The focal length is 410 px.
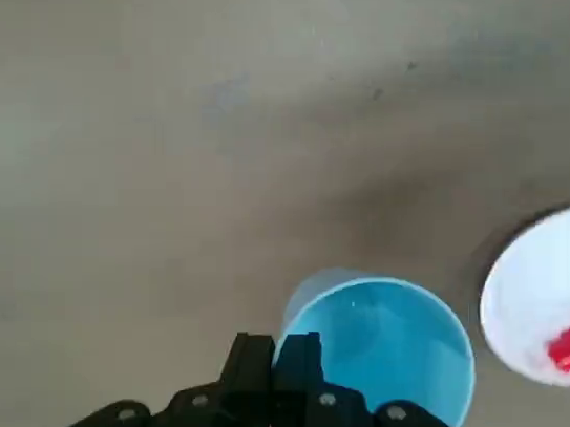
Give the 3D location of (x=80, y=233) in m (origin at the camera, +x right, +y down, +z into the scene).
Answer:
(-0.206, 0.020, 0.417)

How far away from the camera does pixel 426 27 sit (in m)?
0.299

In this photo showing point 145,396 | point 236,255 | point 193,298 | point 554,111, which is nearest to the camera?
point 554,111

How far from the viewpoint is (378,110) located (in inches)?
12.82

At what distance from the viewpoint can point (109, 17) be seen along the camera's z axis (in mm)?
335

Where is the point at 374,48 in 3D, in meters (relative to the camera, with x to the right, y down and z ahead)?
(0.068, -0.126, 0.310)

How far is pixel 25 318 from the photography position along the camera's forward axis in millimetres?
472

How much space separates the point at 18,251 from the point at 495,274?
18.72 inches

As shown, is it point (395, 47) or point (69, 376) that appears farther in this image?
point (69, 376)

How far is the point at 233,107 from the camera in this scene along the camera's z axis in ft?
1.132

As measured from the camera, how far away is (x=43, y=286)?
450 millimetres

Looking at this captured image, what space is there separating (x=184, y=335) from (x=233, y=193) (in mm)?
178

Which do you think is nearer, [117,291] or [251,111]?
[251,111]

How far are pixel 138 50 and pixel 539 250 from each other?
37.6cm

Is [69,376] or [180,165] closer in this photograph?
[180,165]

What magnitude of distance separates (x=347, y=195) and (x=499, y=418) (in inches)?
11.80

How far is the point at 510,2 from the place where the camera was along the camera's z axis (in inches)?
11.18

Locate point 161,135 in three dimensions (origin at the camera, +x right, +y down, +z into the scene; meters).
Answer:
(-0.109, -0.068, 0.365)

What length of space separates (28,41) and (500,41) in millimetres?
379

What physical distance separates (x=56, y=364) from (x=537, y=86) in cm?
57.7

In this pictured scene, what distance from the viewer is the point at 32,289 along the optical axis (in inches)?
17.88

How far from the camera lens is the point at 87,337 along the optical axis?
0.468 meters

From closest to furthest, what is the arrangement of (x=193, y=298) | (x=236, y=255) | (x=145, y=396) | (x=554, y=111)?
(x=554, y=111), (x=236, y=255), (x=193, y=298), (x=145, y=396)
